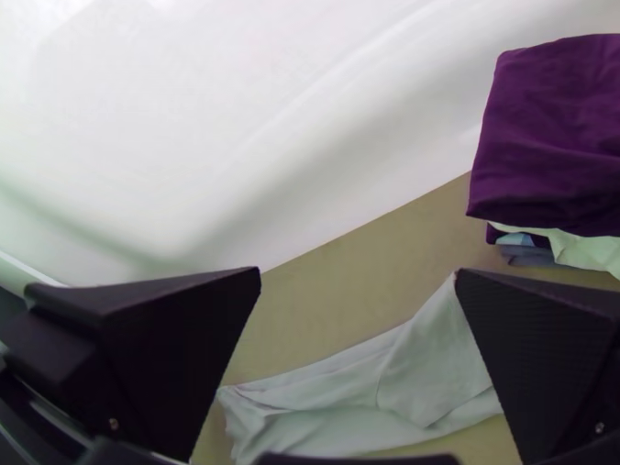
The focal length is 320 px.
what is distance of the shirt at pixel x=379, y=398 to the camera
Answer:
411 mm
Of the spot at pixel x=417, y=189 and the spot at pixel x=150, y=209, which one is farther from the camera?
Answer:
the spot at pixel x=150, y=209
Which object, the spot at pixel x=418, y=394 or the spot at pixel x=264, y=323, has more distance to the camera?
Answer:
the spot at pixel x=264, y=323
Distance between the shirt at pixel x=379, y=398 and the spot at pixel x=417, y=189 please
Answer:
339 mm
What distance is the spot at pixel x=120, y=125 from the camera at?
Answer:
422 mm
